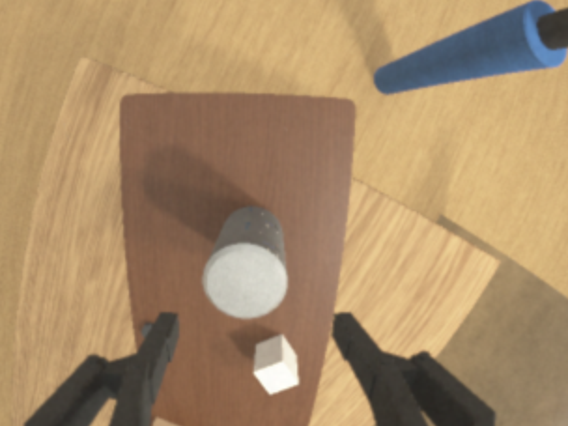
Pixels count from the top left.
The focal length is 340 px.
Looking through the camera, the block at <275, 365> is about 35.9 cm away.
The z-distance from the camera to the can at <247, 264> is 25.1 cm.
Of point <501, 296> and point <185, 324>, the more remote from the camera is point <501, 296>.
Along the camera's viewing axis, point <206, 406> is 44.4 cm out.
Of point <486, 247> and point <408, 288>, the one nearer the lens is point <408, 288>.
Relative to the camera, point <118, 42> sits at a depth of 88.4 cm.
